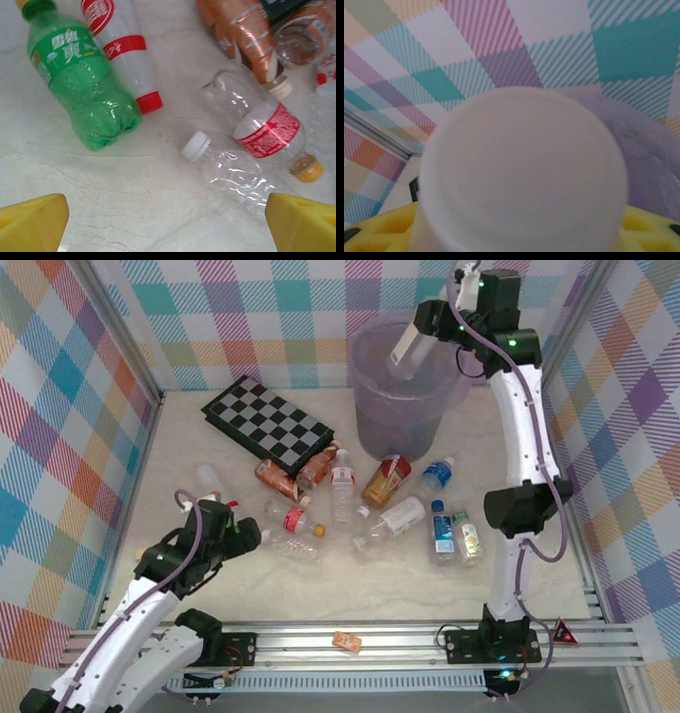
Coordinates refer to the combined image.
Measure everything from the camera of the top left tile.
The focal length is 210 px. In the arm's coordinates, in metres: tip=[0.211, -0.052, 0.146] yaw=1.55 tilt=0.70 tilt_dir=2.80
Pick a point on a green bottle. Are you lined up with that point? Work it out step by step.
Green bottle: at (78, 89)
Where the gripper would land if lowered straight down: (134, 185)
Gap right in the image ≈ -0.053 m
Gap up in the image ≈ 0.080 m
Image right, in the arm's axes = (cos(yaw), sin(yaw)) = (cos(1.55), sin(1.55)) = (0.021, 1.000)
Image up, in the arm's axes = (-sin(yaw), cos(yaw)) = (-1.000, 0.021)
Move = gap right · image right + gap up · image up = -0.053 · (0.021, 1.000) + 0.080 · (-1.000, 0.021) = (-0.081, -0.051) m
New position = tip + move = (0.211, -0.052) + (-0.081, -0.051) = (0.130, -0.103) m
Length of the move = √((-0.081)² + (-0.051)²) = 0.096 m
Lined up (within 0.02 m)? 0.096 ≥ 0.02, so no
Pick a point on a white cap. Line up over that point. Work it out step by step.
White cap: at (197, 146)
Where the gripper would land if lowered straight down: (134, 185)
Gap right in the image ≈ 0.058 m
Gap up in the image ≈ 0.038 m
Image right, in the arm's axes = (cos(yaw), sin(yaw)) = (cos(1.55), sin(1.55)) = (0.021, 1.000)
Image up, in the arm's axes = (-sin(yaw), cos(yaw)) = (-1.000, 0.021)
Move = gap right · image right + gap up · image up = 0.058 · (0.021, 1.000) + 0.038 · (-1.000, 0.021) = (-0.037, 0.059) m
New position = tip + move = (0.211, -0.052) + (-0.037, 0.059) = (0.174, 0.007) m
Length of the move = √((-0.037)² + 0.059²) = 0.070 m
Lined up before moving (within 0.02 m)? 0.070 ≥ 0.02, so no
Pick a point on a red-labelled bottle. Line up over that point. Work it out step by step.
Red-labelled bottle: at (265, 126)
Where the gripper would land if lowered straight down: (134, 185)
Gap right in the image ≈ 0.119 m
Gap up in the image ≈ 0.056 m
Image right, in the arm's axes = (cos(yaw), sin(yaw)) = (cos(1.55), sin(1.55)) = (0.021, 1.000)
Image up, in the arm's axes = (-sin(yaw), cos(yaw)) = (-1.000, 0.021)
Move = gap right · image right + gap up · image up = 0.119 · (0.021, 1.000) + 0.056 · (-1.000, 0.021) = (-0.054, 0.120) m
New position = tip + move = (0.211, -0.052) + (-0.054, 0.120) = (0.157, 0.068) m
Length of the move = √((-0.054)² + 0.120²) = 0.132 m
Lined up before moving (within 0.02 m)? 0.132 ≥ 0.02, so no
